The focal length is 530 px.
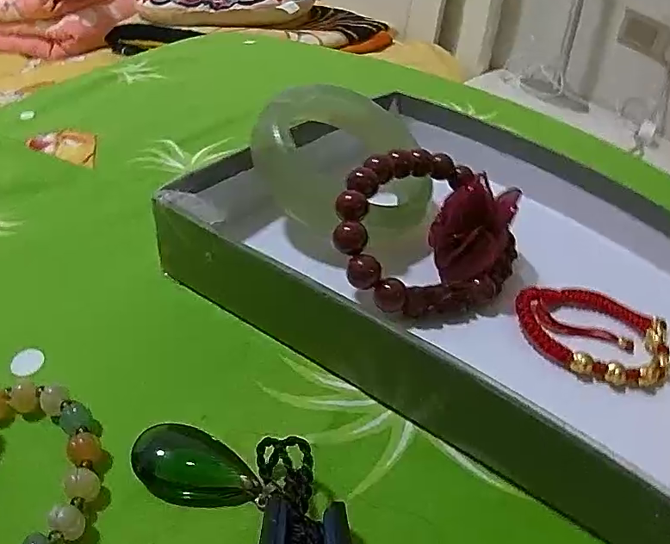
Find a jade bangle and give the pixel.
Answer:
[300,124]

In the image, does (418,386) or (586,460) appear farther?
(418,386)

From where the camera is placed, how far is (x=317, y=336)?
154mm

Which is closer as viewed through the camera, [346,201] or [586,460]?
[586,460]

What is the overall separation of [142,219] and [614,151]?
34.4cm

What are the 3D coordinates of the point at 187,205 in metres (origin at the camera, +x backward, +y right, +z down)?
(-0.165, -0.046, -0.023)

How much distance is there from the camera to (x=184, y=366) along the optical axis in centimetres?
15.6

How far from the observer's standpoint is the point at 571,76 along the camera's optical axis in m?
1.066

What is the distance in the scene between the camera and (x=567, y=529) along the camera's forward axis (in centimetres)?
12.4

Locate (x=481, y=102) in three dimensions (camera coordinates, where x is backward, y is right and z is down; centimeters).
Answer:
(-39.7, 11.5, -13.8)

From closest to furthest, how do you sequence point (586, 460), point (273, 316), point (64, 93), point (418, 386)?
point (586, 460) < point (418, 386) < point (273, 316) < point (64, 93)

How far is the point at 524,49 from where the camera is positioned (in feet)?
3.586

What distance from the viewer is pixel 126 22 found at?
101.5cm

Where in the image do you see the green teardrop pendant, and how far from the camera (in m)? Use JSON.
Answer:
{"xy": [189, 466], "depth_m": 0.123}

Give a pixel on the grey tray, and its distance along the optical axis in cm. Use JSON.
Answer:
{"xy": [473, 417], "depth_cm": 13.1}

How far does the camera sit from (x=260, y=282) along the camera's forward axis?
0.157m

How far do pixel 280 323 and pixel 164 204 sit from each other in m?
0.056

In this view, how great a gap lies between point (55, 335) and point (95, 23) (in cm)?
117.3

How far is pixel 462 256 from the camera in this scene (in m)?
0.189

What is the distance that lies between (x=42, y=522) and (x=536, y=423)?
12.7cm
